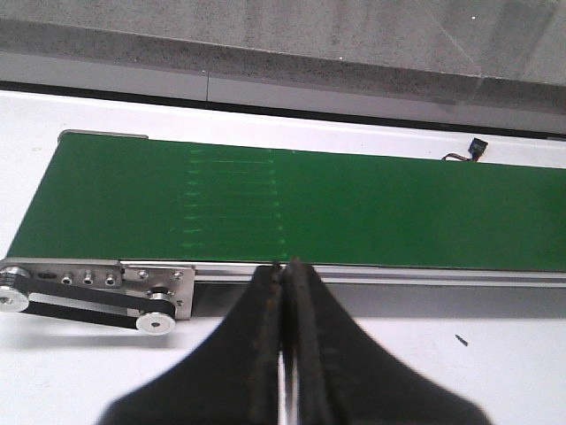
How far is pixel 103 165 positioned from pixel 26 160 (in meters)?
0.15

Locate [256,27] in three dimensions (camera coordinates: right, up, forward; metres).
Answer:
(-0.038, 0.228, 0.602)

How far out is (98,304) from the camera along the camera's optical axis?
33.0 centimetres

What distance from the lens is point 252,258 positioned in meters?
0.33

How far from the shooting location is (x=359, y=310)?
0.40m

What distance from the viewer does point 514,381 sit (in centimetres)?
37.3

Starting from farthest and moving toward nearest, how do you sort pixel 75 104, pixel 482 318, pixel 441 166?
pixel 75 104 → pixel 441 166 → pixel 482 318

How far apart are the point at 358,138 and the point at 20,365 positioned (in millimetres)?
468

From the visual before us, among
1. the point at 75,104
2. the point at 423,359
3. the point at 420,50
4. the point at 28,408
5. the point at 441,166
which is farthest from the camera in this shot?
the point at 420,50

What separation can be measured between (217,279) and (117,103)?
35.1 centimetres

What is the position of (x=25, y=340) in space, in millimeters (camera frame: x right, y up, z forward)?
(-195, -111, 330)

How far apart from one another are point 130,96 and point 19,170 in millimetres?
183

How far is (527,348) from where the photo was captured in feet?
1.31

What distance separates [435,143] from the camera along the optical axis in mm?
639

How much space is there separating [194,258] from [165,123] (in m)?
0.29

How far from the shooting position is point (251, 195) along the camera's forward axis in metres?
0.39

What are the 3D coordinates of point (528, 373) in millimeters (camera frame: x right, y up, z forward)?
(213, -157, 381)

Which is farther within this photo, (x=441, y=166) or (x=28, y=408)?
(x=441, y=166)

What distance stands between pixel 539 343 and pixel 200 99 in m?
0.49

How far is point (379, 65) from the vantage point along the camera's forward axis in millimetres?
581

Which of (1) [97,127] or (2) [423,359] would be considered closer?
(2) [423,359]

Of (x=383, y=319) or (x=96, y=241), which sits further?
(x=383, y=319)

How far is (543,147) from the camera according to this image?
2.237 feet
